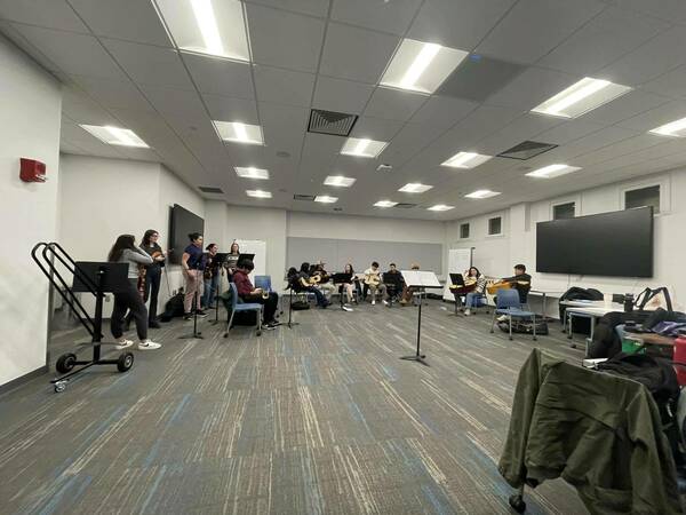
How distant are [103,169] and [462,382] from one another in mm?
6490

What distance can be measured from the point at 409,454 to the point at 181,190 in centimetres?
682

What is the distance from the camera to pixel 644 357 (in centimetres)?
177

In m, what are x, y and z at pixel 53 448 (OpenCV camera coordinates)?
(-1.76, 1.16, 1.75)

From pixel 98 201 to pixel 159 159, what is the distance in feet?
4.09

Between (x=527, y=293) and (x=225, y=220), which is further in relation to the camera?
(x=225, y=220)

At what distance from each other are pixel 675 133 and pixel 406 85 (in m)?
3.72

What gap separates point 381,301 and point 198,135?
684cm

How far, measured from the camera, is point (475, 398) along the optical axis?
2570 millimetres

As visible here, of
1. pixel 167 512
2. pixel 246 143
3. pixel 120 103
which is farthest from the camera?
pixel 246 143

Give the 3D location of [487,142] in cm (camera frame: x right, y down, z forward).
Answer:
(207, -165, 412)

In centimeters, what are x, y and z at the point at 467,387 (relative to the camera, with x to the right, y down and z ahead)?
(121, 127, 281)

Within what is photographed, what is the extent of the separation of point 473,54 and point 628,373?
8.43ft

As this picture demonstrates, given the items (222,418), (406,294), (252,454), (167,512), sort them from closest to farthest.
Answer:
1. (167,512)
2. (252,454)
3. (222,418)
4. (406,294)

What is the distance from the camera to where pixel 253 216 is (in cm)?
948

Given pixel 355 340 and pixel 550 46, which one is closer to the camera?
pixel 550 46

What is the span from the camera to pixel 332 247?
33.8ft

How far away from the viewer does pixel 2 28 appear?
2.29 metres

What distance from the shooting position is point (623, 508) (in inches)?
39.2

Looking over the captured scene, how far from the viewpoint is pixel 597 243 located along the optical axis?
596 cm

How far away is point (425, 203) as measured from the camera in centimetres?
821

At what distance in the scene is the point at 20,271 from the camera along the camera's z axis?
2549 millimetres
